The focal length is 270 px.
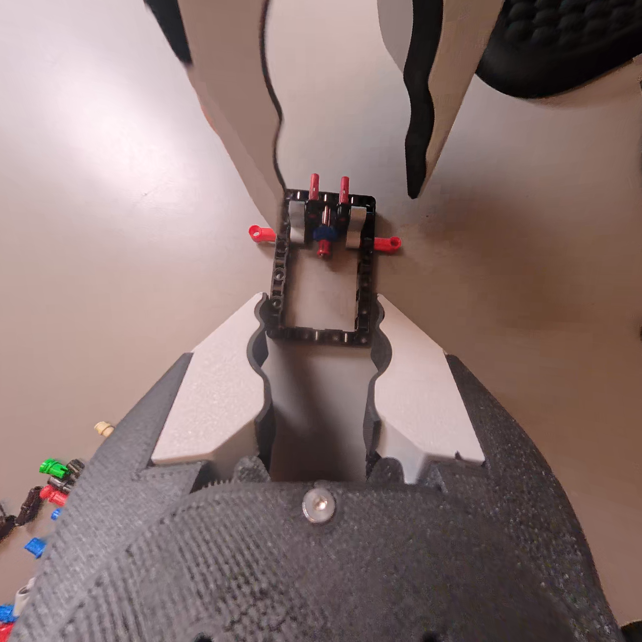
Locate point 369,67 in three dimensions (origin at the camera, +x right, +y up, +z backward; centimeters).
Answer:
(3.4, 17.8, -18.9)

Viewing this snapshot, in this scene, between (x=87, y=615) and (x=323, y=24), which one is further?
(x=323, y=24)

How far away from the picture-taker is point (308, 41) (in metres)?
0.19

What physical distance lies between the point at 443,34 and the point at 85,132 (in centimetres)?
21.4

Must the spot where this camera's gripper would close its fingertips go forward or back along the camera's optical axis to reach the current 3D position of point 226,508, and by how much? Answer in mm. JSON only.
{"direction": "back", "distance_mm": 103}

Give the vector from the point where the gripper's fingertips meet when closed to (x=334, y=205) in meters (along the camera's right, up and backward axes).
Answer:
(0.008, 0.053, -0.003)

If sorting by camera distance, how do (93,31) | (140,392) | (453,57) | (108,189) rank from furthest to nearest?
(93,31) > (108,189) > (140,392) > (453,57)

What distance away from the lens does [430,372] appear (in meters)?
0.09

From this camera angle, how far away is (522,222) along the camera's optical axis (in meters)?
0.17

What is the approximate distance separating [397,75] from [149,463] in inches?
10.12

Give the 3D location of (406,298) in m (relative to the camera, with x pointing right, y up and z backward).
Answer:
(0.050, 0.014, -0.159)

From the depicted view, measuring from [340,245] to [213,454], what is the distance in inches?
5.21

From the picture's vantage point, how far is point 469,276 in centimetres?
16.2

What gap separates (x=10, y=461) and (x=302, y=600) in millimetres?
186

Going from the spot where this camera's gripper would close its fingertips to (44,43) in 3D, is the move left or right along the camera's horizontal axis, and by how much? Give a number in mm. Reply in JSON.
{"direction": "left", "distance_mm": 191}

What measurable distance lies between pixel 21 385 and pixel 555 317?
301 millimetres

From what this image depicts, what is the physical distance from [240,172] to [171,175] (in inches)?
4.00

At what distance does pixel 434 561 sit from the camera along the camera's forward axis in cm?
4.3

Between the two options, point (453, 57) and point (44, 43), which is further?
point (44, 43)

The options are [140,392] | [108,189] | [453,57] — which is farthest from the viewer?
[108,189]

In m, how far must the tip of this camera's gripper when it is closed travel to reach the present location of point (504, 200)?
0.13

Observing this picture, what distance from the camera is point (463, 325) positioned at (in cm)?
15.7

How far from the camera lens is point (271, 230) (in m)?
0.16

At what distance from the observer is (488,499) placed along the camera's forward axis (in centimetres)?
5.5

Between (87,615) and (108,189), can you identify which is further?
(108,189)

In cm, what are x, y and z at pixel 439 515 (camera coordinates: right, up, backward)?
(2.1, -3.5, -4.9)

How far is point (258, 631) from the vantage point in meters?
0.04
